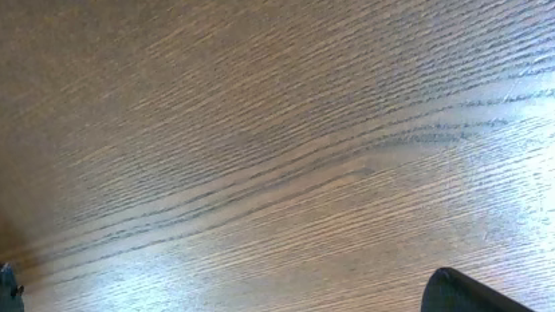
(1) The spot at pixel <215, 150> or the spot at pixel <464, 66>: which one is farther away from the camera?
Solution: spot at pixel <215, 150>
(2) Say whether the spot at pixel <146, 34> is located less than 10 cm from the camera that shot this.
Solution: no
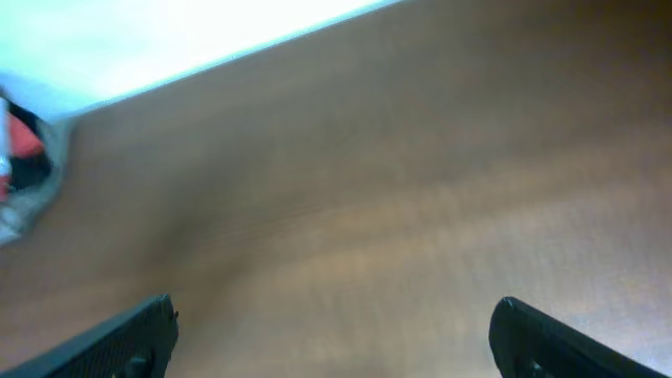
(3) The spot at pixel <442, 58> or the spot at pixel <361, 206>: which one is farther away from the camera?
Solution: spot at pixel <442, 58>
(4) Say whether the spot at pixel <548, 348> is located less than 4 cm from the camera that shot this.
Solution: no
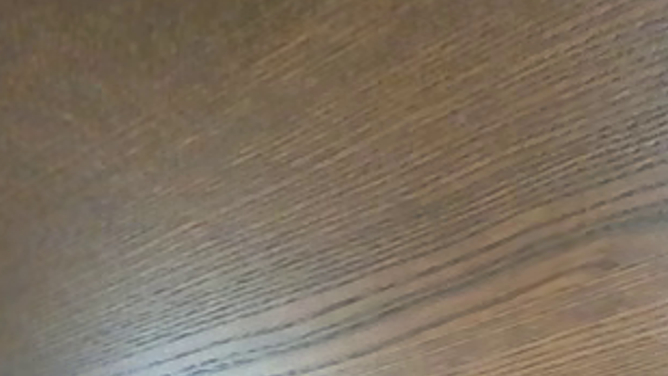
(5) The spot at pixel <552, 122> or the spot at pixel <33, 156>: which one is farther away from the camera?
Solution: spot at pixel <33, 156>
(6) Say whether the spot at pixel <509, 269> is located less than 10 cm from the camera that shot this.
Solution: no
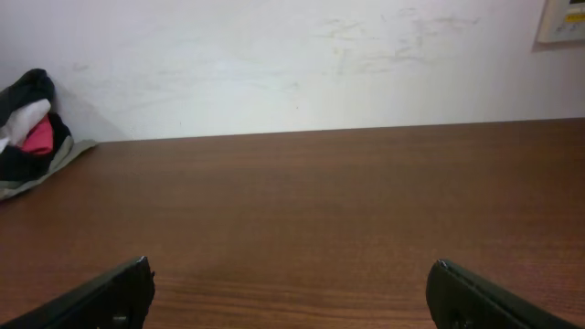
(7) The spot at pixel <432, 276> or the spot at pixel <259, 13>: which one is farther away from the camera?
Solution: spot at pixel <259, 13>
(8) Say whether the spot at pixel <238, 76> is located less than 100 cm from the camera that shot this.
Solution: yes
